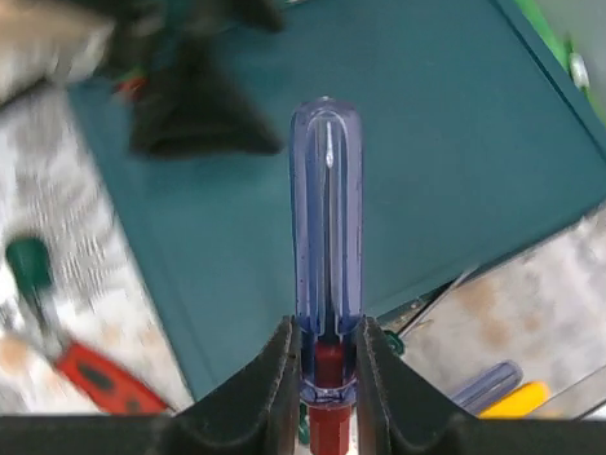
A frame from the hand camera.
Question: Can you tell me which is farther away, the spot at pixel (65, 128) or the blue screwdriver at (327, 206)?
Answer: spot at pixel (65, 128)

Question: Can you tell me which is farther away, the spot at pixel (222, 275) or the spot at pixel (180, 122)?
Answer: spot at pixel (222, 275)

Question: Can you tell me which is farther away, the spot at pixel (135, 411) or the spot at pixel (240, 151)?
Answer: spot at pixel (135, 411)

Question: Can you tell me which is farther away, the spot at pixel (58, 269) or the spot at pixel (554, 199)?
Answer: spot at pixel (58, 269)

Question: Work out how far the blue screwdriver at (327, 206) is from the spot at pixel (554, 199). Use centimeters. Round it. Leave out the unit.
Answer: 26

